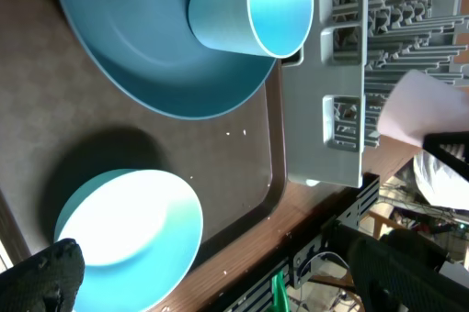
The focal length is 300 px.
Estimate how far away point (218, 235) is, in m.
0.346
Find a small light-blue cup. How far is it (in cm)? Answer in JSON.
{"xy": [249, 15], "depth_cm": 19.5}
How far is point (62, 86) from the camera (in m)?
0.212
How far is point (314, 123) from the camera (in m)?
0.352
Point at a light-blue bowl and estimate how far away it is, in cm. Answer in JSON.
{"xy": [114, 290], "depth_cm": 24.8}
